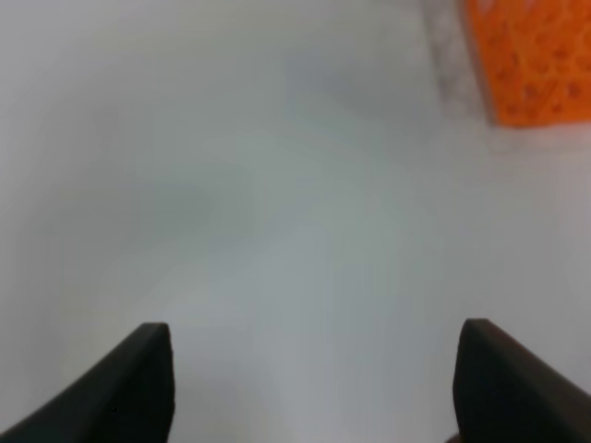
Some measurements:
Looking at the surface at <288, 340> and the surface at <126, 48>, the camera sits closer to the surface at <288, 340>.
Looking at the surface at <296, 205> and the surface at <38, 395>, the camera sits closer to the surface at <38, 395>.
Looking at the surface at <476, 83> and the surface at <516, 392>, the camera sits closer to the surface at <516, 392>.
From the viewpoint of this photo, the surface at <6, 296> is thirty-six centimetres away.
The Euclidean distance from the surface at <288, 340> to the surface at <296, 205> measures ten centimetres.
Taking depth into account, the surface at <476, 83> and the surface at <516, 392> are forty-one centimetres apart.
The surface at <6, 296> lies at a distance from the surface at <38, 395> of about seven centimetres.
